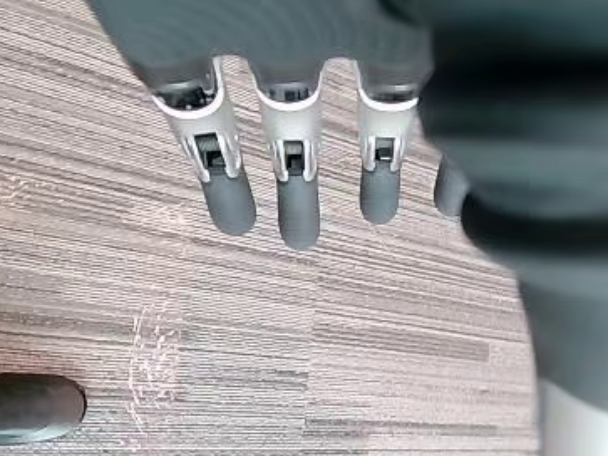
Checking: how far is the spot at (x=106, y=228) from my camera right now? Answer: Approximately 0.558 metres.
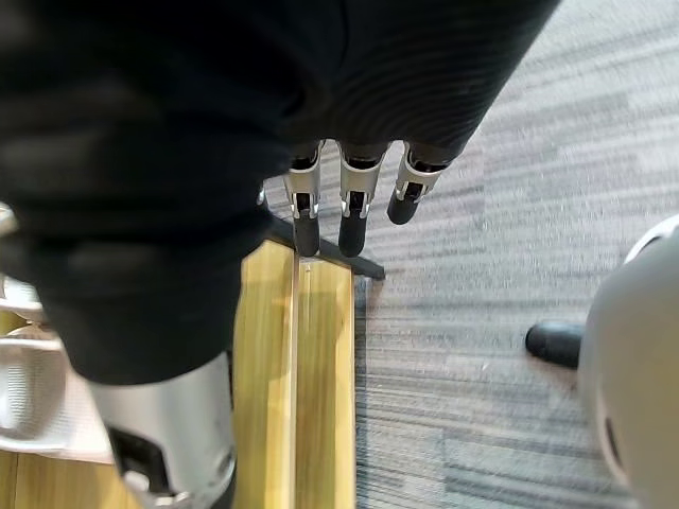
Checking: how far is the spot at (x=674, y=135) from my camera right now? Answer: Approximately 0.445 metres.
